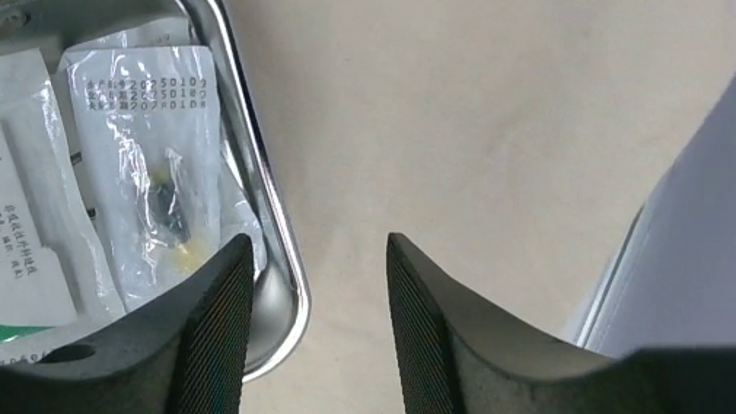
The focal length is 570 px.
Laterally, the small rectangular shiny steel tray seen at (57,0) lies away from the gripper tips by 9 cm to the left.
Taken left-right from the claw, the wrap sheet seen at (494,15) is located 8 cm to the right.
Looking down the gripper's axis, the fingertips are behind the wrap sheet by 13 cm.
In the gripper's forward direction, the gap from the tips to the small rectangular shiny steel tray measures 9 cm.
